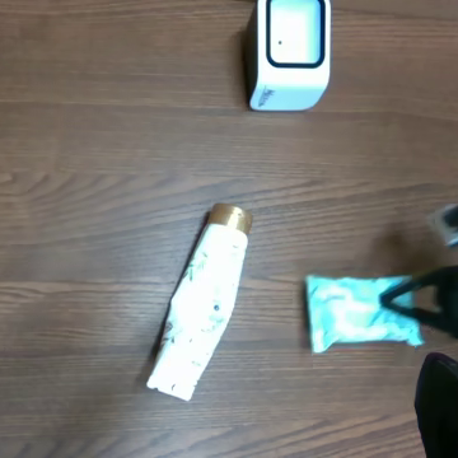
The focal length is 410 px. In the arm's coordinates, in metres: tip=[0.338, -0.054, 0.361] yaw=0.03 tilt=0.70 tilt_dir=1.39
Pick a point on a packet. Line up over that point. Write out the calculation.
Packet: at (358, 313)
Going straight down, the gripper lands at: (131, 334)
Offset right in the picture ≈ 0.244 m
Offset up in the picture ≈ 0.025 m
Picture right, in the arm's axes = (cos(yaw), sin(yaw)) = (cos(0.03), sin(0.03)) = (1.000, 0.030)
Picture up, in the arm's axes = (-sin(yaw), cos(yaw)) = (-0.030, 1.000)
Move = offset right × picture right + offset up × picture up = 0.244 × (1.000, 0.030) + 0.025 × (-0.030, 1.000) = (0.243, 0.032) m
New position = tip + move = (0.338, -0.054) + (0.243, 0.032) = (0.581, -0.022) m
Distance to move = √(0.243² + 0.032²) = 0.245 m
Already lined up (within 0.02 m)? 0.245 ≥ 0.02, so no
